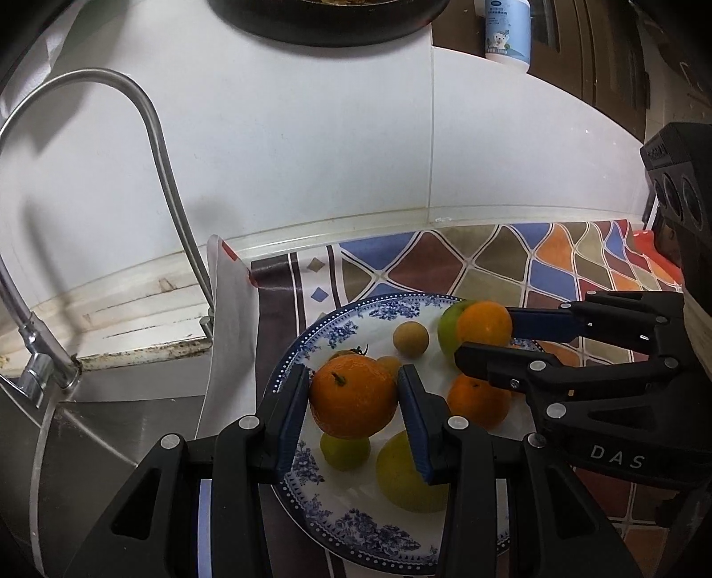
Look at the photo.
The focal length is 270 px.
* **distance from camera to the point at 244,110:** 7.2 inches.
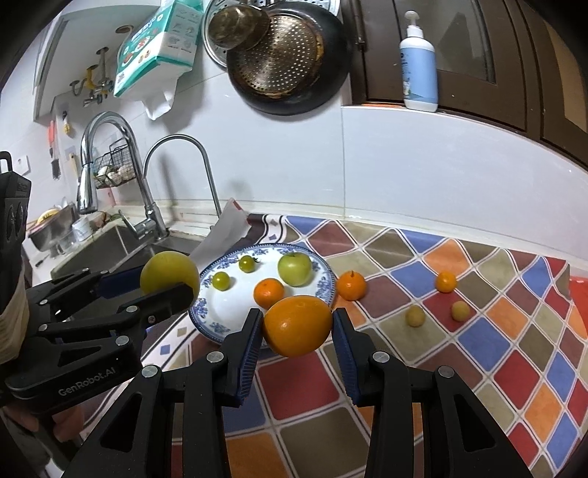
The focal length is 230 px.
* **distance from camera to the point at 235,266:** 15.1 inches.
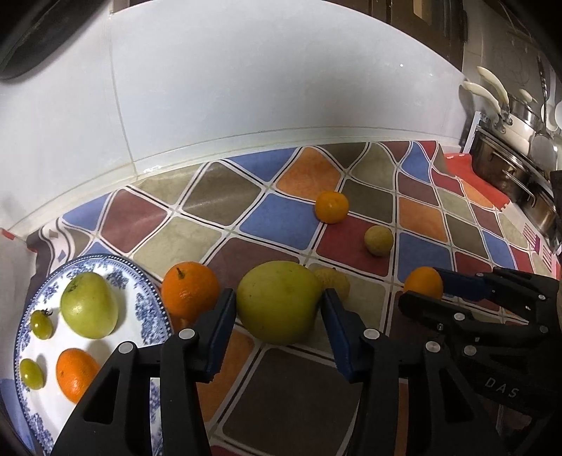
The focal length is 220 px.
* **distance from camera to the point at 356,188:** 10.4 inches.
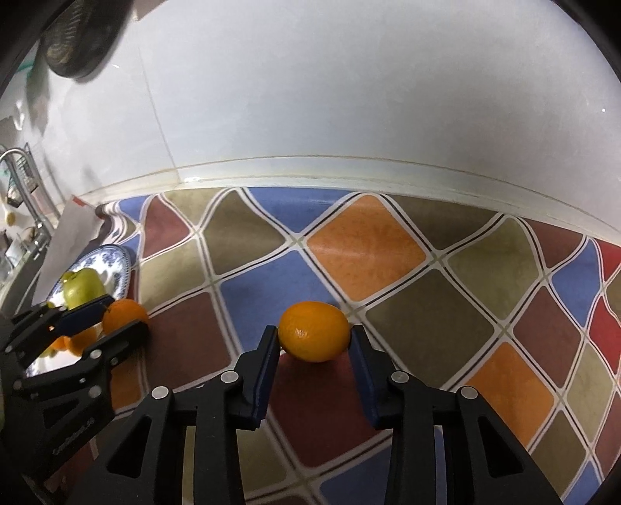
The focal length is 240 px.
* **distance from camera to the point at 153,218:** 9.0 inches.
